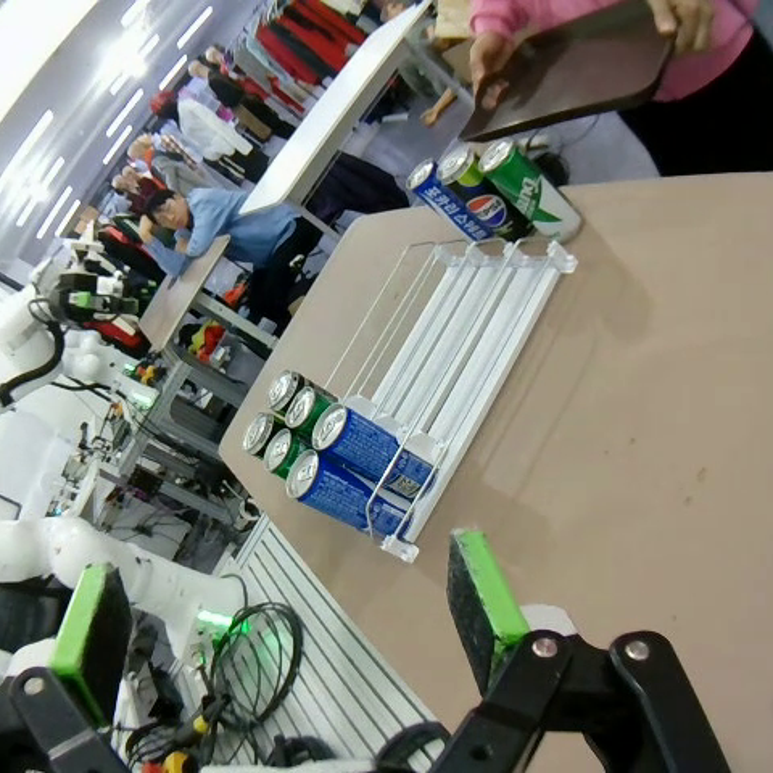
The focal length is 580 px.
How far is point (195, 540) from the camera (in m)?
3.396
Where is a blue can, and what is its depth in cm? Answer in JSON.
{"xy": [345, 435], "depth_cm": 55.8}
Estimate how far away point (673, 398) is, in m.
0.429
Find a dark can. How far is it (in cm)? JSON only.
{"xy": [422, 184], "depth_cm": 72.1}
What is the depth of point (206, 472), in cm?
312.6
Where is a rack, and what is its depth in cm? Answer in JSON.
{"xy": [430, 377], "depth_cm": 71.7}
